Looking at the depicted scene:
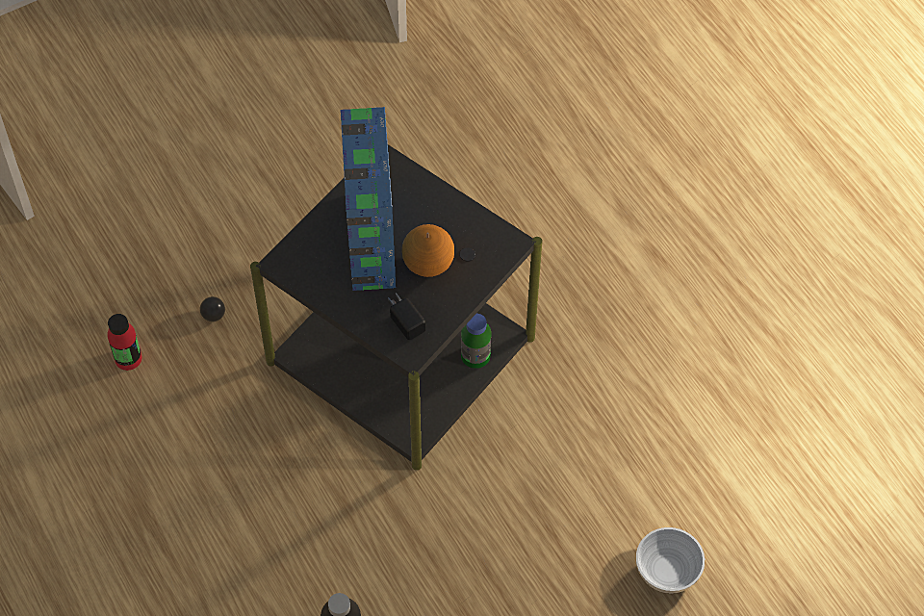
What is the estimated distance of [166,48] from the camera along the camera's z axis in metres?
3.262

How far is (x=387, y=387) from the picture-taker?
114.10 inches

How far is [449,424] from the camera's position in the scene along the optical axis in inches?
113.02

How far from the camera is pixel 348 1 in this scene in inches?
130.68

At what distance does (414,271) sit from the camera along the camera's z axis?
2666mm

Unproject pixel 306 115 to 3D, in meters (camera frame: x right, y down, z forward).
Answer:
(-0.262, -0.324, 3.188)

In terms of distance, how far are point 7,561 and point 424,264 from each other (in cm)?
75.9

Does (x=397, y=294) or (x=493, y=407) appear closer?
(x=397, y=294)

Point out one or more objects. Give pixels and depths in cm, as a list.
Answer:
- plug (407,318): 262.3 cm
- bottle (123,343): 286.4 cm

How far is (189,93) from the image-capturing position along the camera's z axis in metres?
3.211

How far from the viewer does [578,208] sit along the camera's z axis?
3.093 meters

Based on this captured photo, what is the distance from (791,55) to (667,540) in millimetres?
960

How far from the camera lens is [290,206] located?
10.145 feet

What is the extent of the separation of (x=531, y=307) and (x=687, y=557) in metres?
0.443

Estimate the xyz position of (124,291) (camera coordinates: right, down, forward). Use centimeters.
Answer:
(-53.7, -2.7, 300.6)

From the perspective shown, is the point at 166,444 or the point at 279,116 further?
the point at 279,116

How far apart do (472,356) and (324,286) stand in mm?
310
